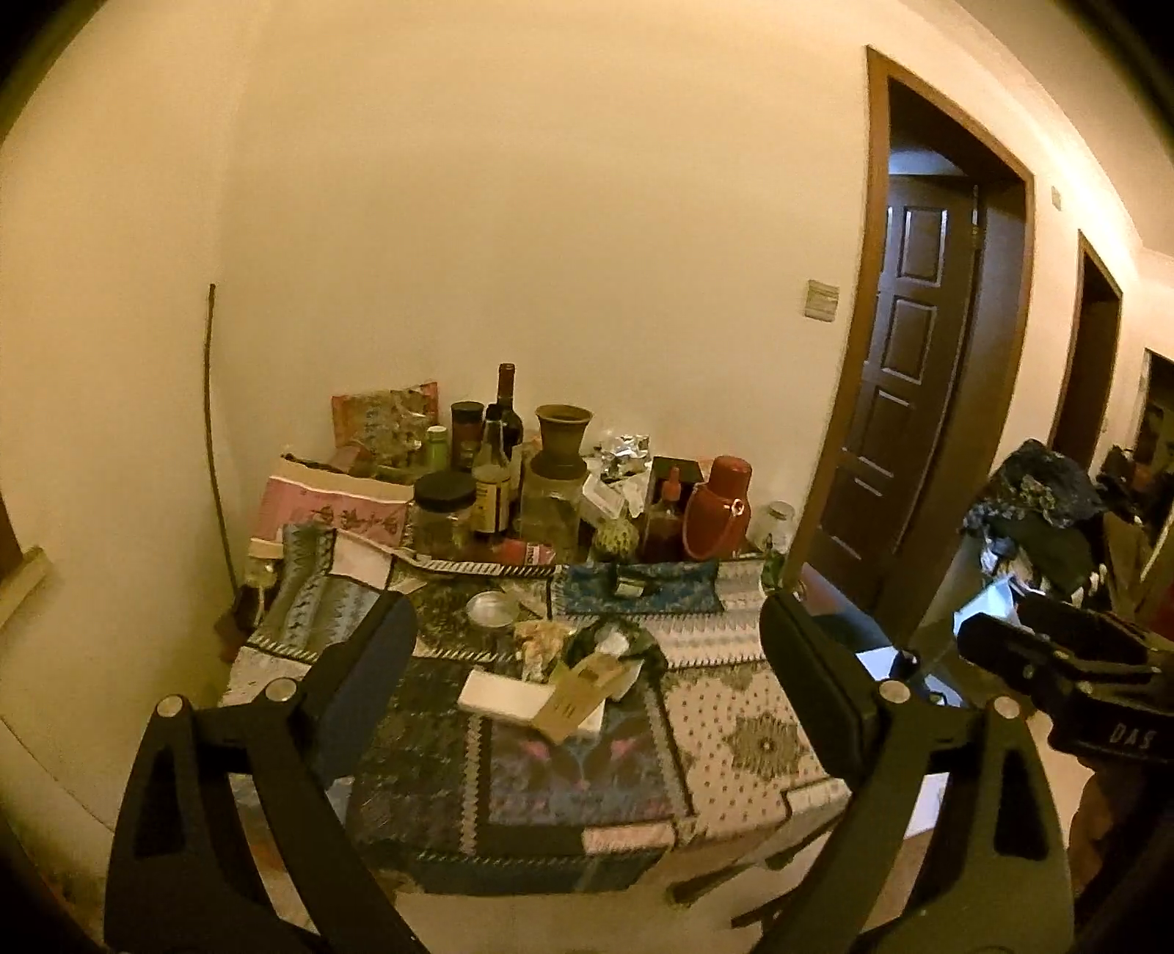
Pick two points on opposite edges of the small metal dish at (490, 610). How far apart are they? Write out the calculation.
Physical span ≈ 7.4 cm
Edge pixels: (464, 610), (519, 610)
Apparent span = 519 - 464 = 55 px
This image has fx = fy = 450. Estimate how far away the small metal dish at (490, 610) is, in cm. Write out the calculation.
Distance = focal length × physical span / apparent span = 450 × 7.4 / 55 = 60.5 cm
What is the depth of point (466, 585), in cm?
63.1
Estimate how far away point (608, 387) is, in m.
0.92
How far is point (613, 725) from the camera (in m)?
0.44
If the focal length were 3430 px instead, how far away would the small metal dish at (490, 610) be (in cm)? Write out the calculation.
Distance = focal length × physical span / apparent span = 3430 × 7.4 / 55 = 461.5 cm
